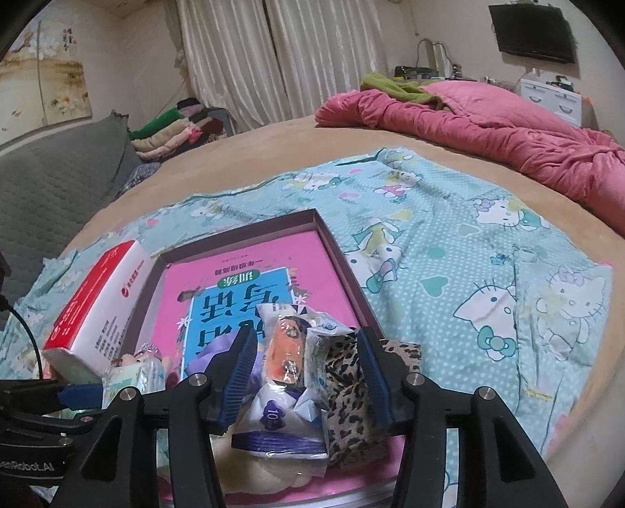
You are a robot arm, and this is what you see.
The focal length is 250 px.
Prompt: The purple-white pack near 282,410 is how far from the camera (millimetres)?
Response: 96 millimetres

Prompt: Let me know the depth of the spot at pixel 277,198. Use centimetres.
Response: 45.6 centimetres

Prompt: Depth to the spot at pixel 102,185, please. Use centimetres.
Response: 99.4 centimetres

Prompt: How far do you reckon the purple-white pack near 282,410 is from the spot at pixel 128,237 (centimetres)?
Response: 57.3 centimetres

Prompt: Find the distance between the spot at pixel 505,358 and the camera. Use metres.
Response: 0.137 metres

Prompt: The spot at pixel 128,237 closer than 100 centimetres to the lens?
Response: yes

